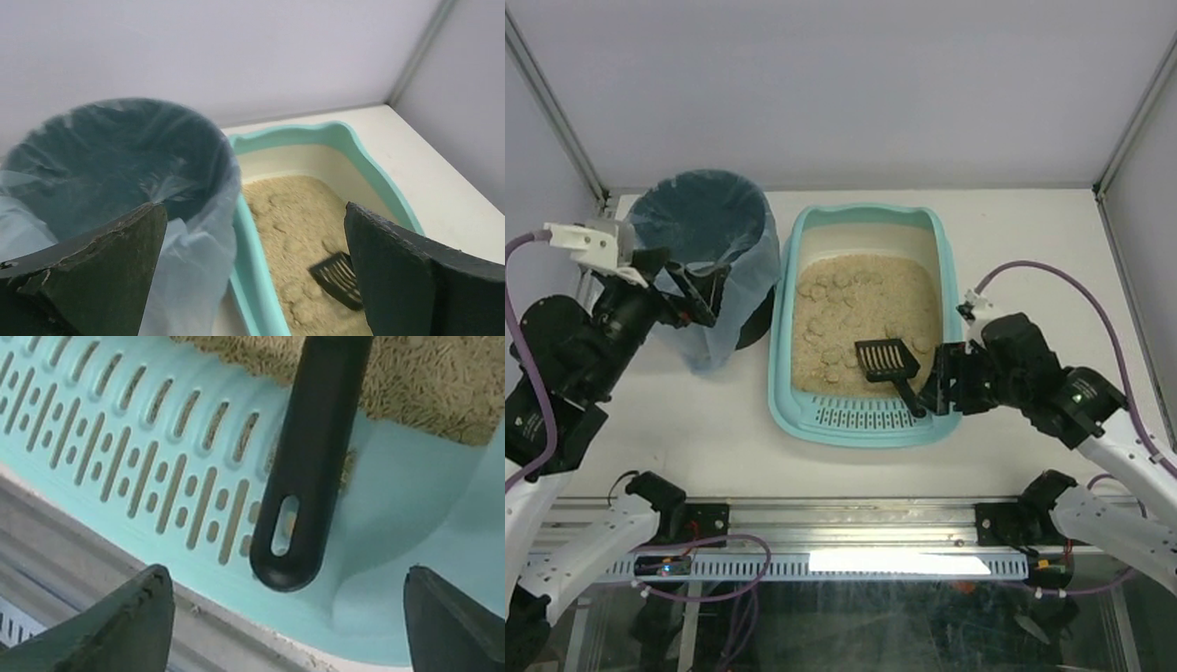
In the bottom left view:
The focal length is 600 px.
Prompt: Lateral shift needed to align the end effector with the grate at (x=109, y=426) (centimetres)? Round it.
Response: left by 7

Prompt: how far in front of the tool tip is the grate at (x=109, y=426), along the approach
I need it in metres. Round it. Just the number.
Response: 0.09

